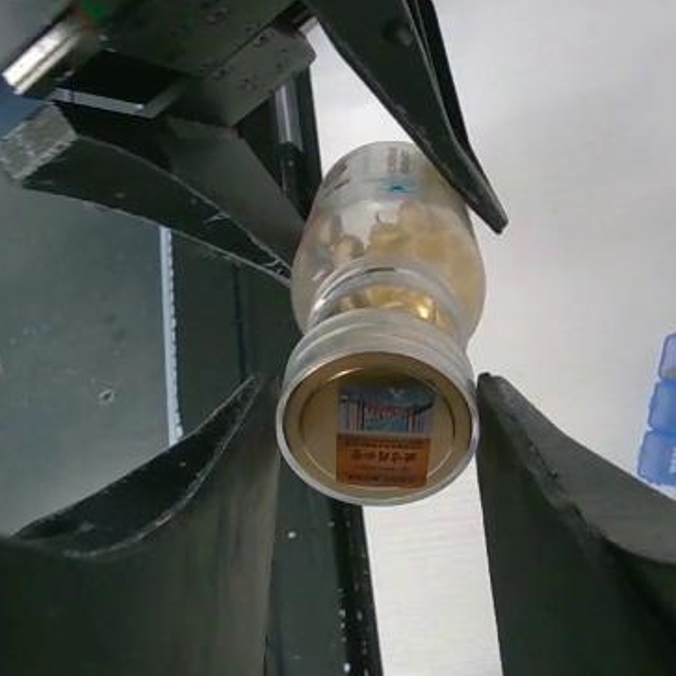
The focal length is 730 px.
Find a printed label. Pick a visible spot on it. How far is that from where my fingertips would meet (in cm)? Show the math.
Where the fingertips would meet: at (376, 379), depth ≈ 14.9 cm
Printed label: at (385, 420), depth ≈ 13.6 cm
Ahead = object depth − fingertip depth = 13.6 − 14.9 = -1.3 cm
Right of the fingertips ≈ 0.2 cm
Down from the fingertips ≈ 0.6 cm
Distance = √(ahead² + right² + down²) = √((-1.3)² + 0.2² + 0.6²) = 1.4 cm
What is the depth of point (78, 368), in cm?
60.1
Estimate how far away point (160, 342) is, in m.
0.57
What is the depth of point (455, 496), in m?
0.08
